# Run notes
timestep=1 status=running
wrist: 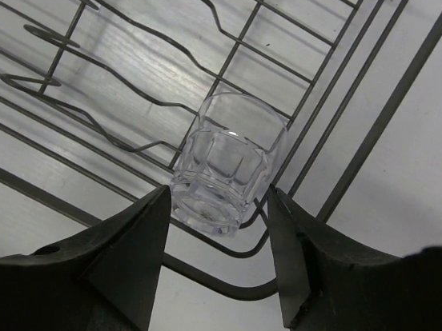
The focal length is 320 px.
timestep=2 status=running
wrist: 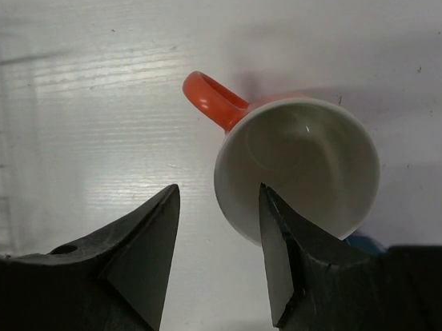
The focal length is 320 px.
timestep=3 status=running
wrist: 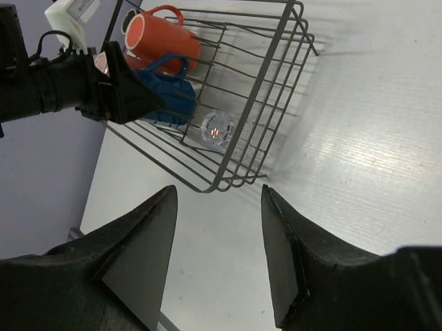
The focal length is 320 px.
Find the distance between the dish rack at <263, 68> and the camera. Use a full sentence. Measured from the camera, the dish rack at <263, 68> is 0.335 meters away.
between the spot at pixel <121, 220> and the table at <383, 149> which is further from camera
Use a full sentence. Of the spot at pixel <121, 220> and the table at <383, 149>, the camera is farther from the table at <383, 149>.
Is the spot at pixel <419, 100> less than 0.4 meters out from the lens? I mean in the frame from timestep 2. yep
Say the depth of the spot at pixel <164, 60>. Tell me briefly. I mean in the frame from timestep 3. The spot at pixel <164, 60> sits 0.484 meters from the camera.
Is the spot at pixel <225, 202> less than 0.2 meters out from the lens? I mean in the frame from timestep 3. nope
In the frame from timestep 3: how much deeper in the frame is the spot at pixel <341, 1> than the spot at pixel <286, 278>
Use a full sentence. Along the viewing axis, the spot at pixel <341, 1> lies beyond the spot at pixel <286, 278> by 0.309 meters.
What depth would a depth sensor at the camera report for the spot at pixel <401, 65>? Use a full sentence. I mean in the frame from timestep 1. Looking through the camera, the spot at pixel <401, 65> is about 0.241 meters away.
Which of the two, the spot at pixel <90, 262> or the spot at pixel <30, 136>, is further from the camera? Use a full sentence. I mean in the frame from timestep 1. As for the spot at pixel <90, 262> and the spot at pixel <30, 136>, the farther away is the spot at pixel <30, 136>.
